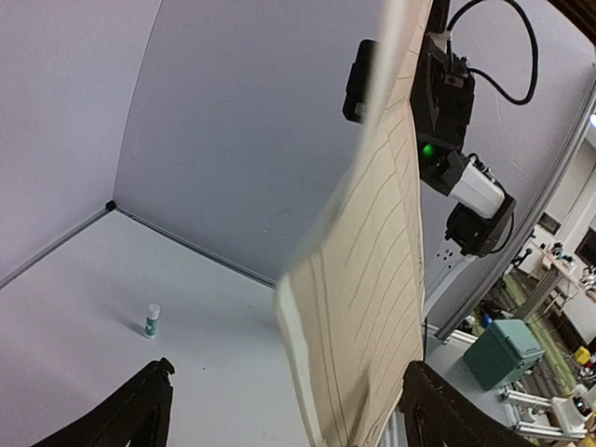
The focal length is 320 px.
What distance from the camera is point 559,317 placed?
347.4 cm

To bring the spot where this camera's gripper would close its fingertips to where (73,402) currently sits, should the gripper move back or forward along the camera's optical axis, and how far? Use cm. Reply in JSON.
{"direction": "forward", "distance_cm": 25.3}

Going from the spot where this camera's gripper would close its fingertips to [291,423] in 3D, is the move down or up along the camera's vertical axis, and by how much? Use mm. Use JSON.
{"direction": "down", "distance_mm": 309}

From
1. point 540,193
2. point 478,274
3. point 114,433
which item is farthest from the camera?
point 478,274

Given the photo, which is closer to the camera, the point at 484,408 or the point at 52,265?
the point at 52,265

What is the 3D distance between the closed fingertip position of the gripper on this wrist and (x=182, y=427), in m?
0.44

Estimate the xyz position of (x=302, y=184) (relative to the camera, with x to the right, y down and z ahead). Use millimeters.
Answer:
(30, -76, 725)

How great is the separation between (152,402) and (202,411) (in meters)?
0.46

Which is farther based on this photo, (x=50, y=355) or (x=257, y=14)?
(x=257, y=14)

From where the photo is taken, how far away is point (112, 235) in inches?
27.84

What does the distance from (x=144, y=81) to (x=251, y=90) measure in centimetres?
27.6

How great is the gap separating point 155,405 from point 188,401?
1.510ft

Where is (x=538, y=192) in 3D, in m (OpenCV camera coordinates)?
(0.637, -0.066, 0.636)

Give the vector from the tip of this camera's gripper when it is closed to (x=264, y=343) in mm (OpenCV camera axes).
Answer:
(-52, 208, 534)

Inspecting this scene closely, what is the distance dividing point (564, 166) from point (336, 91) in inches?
23.79

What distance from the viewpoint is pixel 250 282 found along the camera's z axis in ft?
2.56

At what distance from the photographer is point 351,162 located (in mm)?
686

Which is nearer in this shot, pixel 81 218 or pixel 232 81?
pixel 232 81

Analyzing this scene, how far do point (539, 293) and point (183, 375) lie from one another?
3816 mm

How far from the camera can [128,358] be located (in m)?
0.46

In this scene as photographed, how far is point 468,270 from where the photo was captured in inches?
30.04

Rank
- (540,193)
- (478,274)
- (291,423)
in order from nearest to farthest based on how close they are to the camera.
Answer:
(291,423) < (540,193) < (478,274)

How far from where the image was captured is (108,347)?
1.508ft

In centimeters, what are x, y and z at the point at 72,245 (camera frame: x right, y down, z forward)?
(-50.1, 6.3, 61.4)

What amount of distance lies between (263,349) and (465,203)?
467mm

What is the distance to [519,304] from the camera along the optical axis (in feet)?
11.36

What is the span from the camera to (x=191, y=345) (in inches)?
21.51
